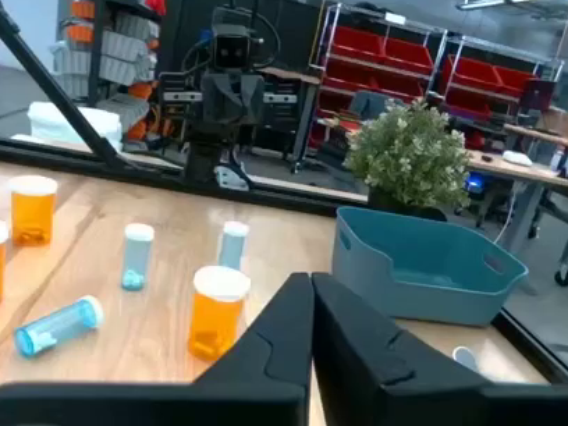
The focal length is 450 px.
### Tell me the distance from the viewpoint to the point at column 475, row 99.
452.7cm

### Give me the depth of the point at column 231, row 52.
56.3cm

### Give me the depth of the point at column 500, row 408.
3.5cm

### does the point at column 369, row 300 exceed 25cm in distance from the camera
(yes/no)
yes

